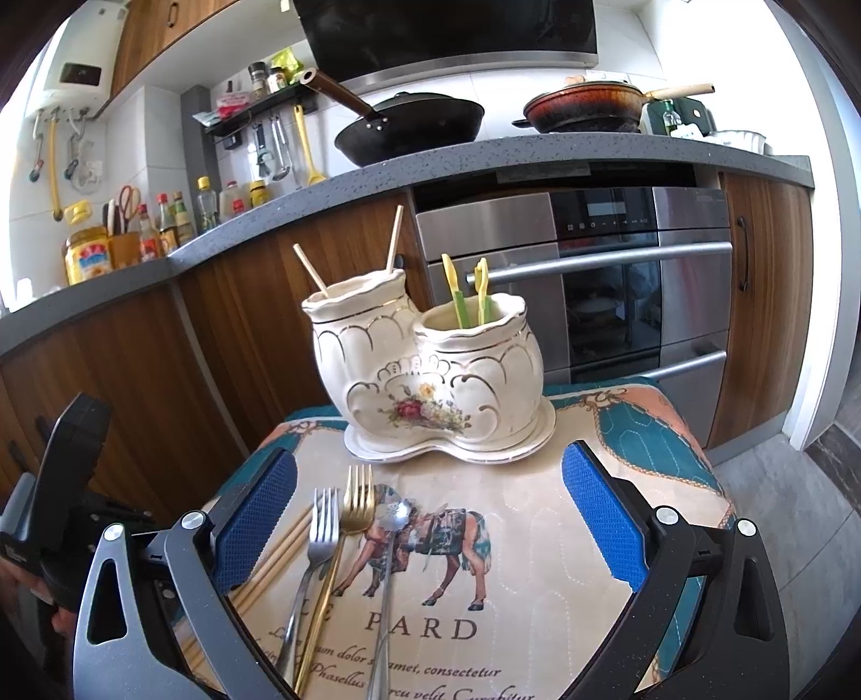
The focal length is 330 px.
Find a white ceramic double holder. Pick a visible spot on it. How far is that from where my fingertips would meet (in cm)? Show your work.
Where the fingertips would meet: pixel (433, 447), depth ≈ 12.9 cm
White ceramic double holder: pixel (430, 377), depth ≈ 22.4 cm
Ahead = object depth − fingertip depth = 22.4 − 12.9 = 9.5 cm
Right of the fingertips ≈ -0.1 cm
Down from the fingertips ≈ -2.2 cm
Distance = √(ahead² + right² + down²) = √(9.5² + (-0.1)² + (-2.2)²) = 9.8 cm
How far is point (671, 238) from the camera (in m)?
0.434
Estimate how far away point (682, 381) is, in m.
0.522
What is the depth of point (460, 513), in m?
0.215
